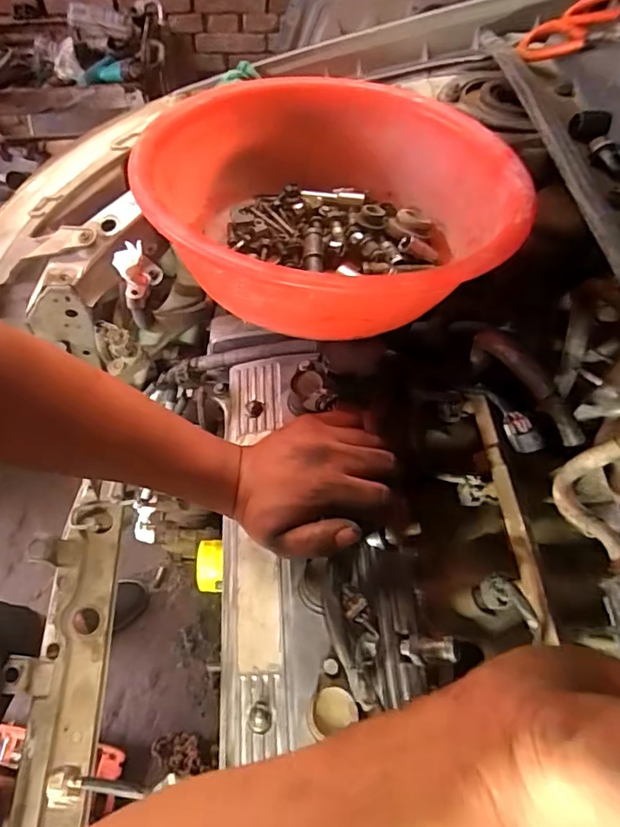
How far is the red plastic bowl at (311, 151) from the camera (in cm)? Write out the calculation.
Edges: (133, 197), (537, 197)
True size ~ 40.6 cm
Size in the image = 537 - 133 = 404 px
Focal length ~ 540 px
Depth = focal length * true size / size in the image = 540 * 40.6 / 404 = 54.3 cm
